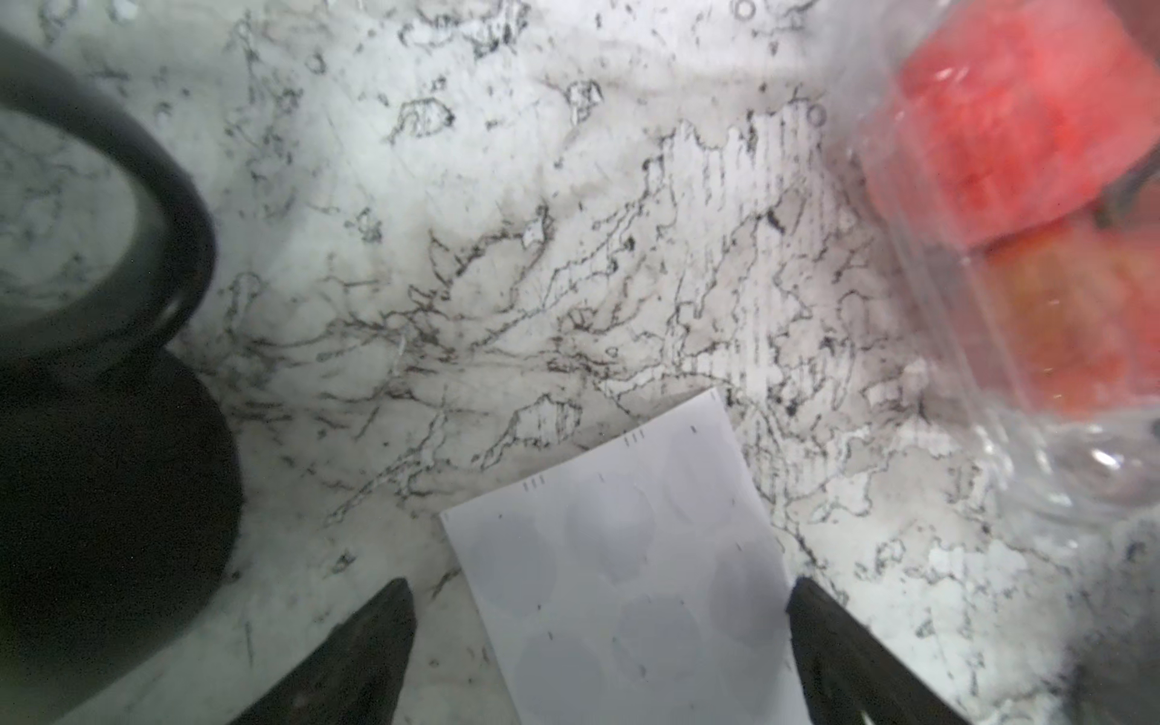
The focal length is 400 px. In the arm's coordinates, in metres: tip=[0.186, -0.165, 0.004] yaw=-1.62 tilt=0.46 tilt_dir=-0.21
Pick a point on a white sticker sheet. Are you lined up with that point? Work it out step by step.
White sticker sheet: at (626, 566)
Spot straight below the gripper: (593, 595)
Error right in the picture ≈ 0.008 m
Error up in the picture ≈ 0.006 m
Picture right, in the arm's axes = (cos(yaw), sin(yaw)) = (cos(-1.62), sin(-1.62)) = (-0.049, -0.999)
Picture up, in the arm's axes = (-sin(yaw), cos(yaw)) = (0.999, -0.049)
Move = error right × picture right + error up × picture up = 0.008 × (-0.049, -0.999) + 0.006 × (0.999, -0.049) = (0.006, -0.008) m
Goal = tip + move = (0.186, -0.165) + (0.006, -0.008) = (0.192, -0.173) m
Distance to move = √(0.006² + (-0.008)²) = 0.010 m
Lined up (within 0.02 m)? 0.010 < 0.02, so yes
